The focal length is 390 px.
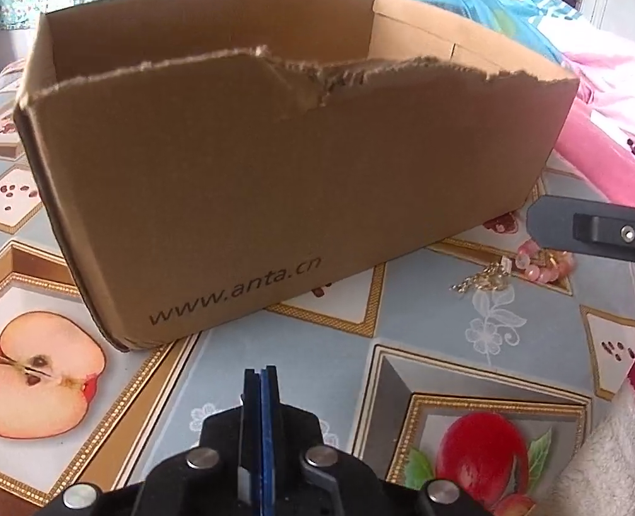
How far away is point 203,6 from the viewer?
9.48 inches

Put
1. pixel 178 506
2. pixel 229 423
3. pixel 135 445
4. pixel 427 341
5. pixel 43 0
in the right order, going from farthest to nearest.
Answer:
pixel 43 0, pixel 427 341, pixel 135 445, pixel 229 423, pixel 178 506

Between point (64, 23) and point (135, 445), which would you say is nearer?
point (135, 445)

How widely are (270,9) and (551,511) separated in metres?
0.373

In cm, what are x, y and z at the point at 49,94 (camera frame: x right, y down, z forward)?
(-5.5, -3.7, 6.3)

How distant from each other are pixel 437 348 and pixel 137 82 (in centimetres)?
15.8

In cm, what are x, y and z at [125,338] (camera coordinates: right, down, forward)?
(-7.2, 3.0, 13.1)

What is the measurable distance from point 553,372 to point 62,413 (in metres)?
0.229

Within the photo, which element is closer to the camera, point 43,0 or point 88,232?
point 88,232

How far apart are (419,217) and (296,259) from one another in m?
0.071

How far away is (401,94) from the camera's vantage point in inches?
4.69

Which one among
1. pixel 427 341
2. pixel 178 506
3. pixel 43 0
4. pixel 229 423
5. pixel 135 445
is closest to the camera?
pixel 178 506

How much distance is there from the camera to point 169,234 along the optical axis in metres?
0.109

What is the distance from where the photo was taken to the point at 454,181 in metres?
0.182

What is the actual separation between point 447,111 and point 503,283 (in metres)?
0.115

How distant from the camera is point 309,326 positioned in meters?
0.167

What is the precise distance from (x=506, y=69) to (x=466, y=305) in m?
0.183

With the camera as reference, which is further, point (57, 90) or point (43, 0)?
point (43, 0)

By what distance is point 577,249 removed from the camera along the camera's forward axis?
11.3cm

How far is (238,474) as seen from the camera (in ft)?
0.235

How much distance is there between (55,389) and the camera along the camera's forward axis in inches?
4.80

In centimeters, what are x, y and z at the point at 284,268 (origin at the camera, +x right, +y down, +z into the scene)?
(-1.3, 0.4, 15.5)

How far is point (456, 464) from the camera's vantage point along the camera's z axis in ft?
0.430
